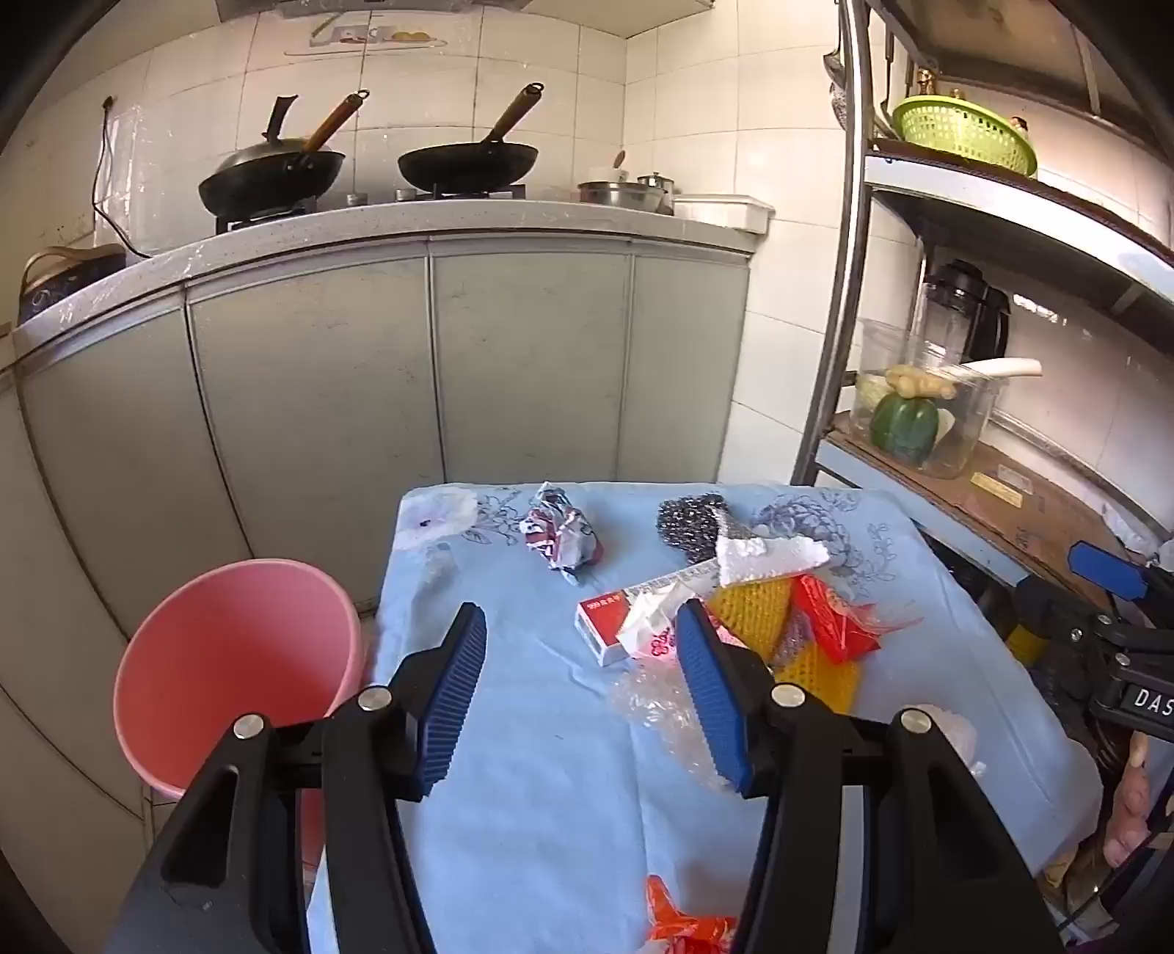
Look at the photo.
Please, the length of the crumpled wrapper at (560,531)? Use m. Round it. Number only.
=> 0.07
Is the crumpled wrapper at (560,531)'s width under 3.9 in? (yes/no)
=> Yes.
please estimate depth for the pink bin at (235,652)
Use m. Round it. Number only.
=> 0.31
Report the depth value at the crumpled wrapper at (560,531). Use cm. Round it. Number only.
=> 32
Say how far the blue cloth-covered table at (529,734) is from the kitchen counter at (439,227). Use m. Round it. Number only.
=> 0.68
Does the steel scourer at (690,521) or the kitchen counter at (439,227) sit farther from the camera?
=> kitchen counter
